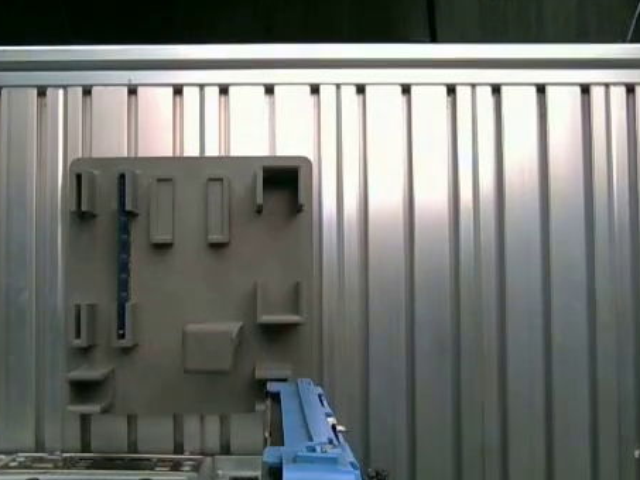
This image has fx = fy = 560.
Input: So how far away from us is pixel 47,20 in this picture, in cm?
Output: 131.2
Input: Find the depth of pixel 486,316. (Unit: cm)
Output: 48.9
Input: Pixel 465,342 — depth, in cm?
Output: 48.6
